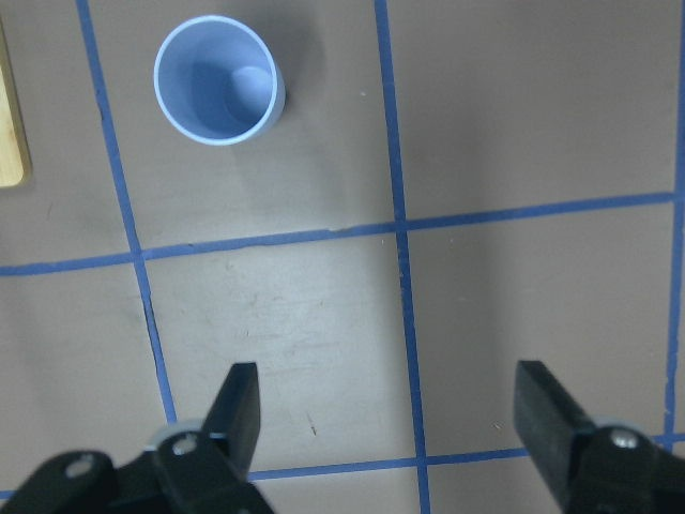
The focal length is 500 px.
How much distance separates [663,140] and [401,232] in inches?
9.05

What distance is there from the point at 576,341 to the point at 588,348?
14 millimetres

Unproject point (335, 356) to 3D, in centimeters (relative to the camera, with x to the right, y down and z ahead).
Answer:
(-1.5, 9.4, 46.8)

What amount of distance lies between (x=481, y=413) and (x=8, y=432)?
0.47 metres

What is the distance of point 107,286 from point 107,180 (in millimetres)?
97

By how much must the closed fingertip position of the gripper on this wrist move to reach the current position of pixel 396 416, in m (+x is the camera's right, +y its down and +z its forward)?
(0.032, 0.116, 0.322)

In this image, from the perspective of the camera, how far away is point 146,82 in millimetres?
418

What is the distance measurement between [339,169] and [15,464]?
44.3cm

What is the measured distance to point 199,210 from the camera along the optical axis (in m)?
0.44

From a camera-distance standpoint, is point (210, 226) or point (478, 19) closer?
point (478, 19)

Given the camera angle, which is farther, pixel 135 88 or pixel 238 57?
pixel 135 88

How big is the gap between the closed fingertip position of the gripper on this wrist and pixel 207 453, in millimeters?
71

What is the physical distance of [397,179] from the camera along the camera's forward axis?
16.89 inches

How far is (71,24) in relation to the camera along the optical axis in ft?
1.34

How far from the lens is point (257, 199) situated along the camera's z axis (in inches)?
17.19

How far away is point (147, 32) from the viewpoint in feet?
1.34

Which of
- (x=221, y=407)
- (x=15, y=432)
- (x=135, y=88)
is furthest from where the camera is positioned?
(x=15, y=432)

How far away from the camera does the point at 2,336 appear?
0.47 metres

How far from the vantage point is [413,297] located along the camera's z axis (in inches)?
17.83

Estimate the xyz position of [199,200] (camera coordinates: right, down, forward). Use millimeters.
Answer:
(-133, -48, 438)

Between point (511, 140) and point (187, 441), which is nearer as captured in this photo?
point (187, 441)

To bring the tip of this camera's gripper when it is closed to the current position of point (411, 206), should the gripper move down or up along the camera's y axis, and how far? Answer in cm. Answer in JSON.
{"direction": "up", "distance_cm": 8.1}

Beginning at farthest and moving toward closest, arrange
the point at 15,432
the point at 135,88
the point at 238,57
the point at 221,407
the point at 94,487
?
the point at 15,432
the point at 135,88
the point at 238,57
the point at 221,407
the point at 94,487

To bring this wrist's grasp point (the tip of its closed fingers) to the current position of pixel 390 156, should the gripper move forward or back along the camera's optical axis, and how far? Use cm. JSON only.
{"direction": "forward", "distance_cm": 26.6}

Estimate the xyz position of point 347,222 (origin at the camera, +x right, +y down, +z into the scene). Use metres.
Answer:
(-0.004, -0.029, 0.439)

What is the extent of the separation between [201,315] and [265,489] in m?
0.19

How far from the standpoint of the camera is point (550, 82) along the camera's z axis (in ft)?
1.34
